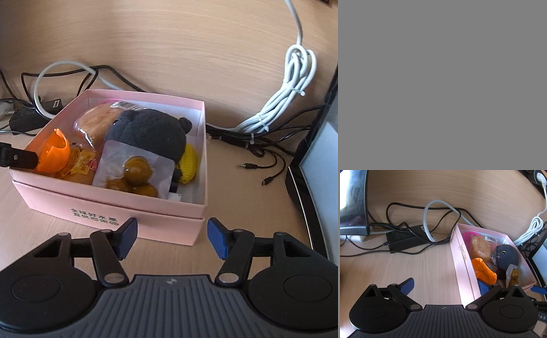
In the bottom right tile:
Can you estimate how far the bagged bun at (480, 247) is from the pink cardboard box at (459, 252) in centimetres? No need to be exact. Answer in JSON.
Answer:
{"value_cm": 5}
What's the camera depth reading for the bagged bun at (480, 247) in centimetres? No need to be exact. Answer in JSON.
Answer:
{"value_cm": 20}
Estimate the camera's range to the dark plush toy at (506, 258). Measure in centimetres. No need to be exact. Answer in JSON.
Answer:
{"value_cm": 17}
